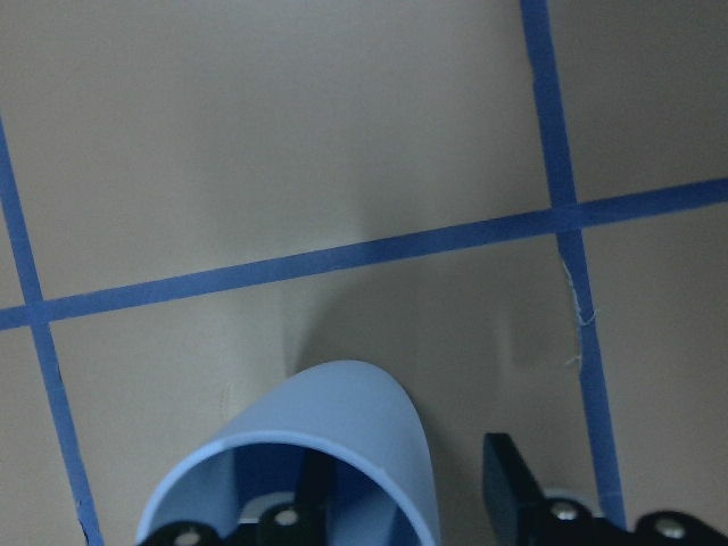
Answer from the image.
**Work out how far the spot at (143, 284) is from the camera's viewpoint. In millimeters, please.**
237 millimeters

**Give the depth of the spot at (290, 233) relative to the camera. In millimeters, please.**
225 millimeters

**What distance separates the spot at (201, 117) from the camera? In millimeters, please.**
224 millimeters

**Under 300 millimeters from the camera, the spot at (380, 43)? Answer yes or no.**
yes

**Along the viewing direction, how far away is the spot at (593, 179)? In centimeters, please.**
20.7 centimeters

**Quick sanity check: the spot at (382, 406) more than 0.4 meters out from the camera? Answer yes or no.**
no

